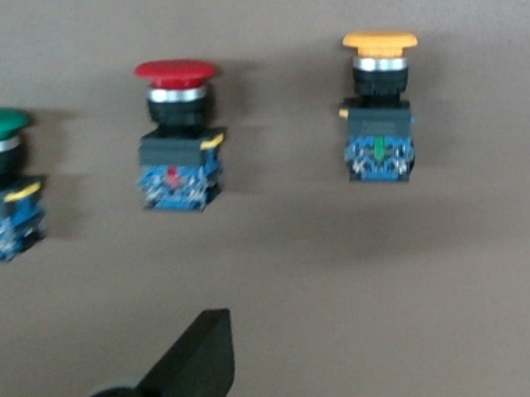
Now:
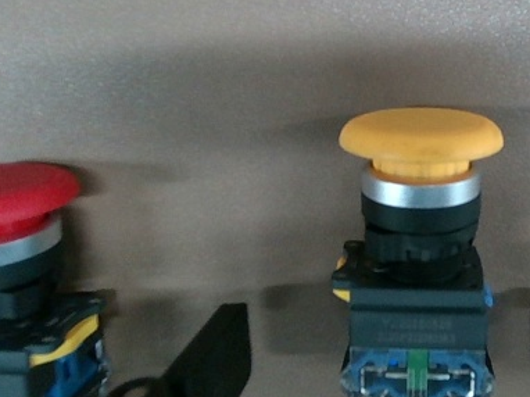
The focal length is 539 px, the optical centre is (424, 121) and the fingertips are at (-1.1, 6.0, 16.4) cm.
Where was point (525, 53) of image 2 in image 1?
[429, 5]
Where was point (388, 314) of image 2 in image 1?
[365, 120]
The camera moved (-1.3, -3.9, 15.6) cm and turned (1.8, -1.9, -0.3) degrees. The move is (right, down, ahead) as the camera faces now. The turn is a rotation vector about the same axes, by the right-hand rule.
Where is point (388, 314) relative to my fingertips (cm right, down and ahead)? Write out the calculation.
Match in image 1: (365, 120)
Lens distortion: small
With the camera's turn undone = (365, 120) rotated by (-1.8, 1.9, 0.3) degrees = (383, 137)
Disparity in y = 137 - 314 = -177 px
Pixels from centre = 137 - 121 = 16 px
Depth = (focal length × move down - pixels from centre × move ahead) / disparity = (539 × (-3.9) - 16 × 15.6) / (-177) = (-2102.1 - 249.6) / (-177) = -2351.7 / (-177) = 13.3 cm
Right of the camera = (x - centre x) × depth / focal length = (388 - 424) × 13.3 / 539 = -0.9 cm
Down from the camera = (y - centre y) × depth / focal length = (314 - 121) × 13.3 / 539 = 4.8 cm
Offset = (right, down, depth) - fingertips = (-0.9, 4.8, 13.3) - (-1.1, 6.0, 16.4) = (0.2, -1.2, -3.1) cm
Between the fingers? maybe
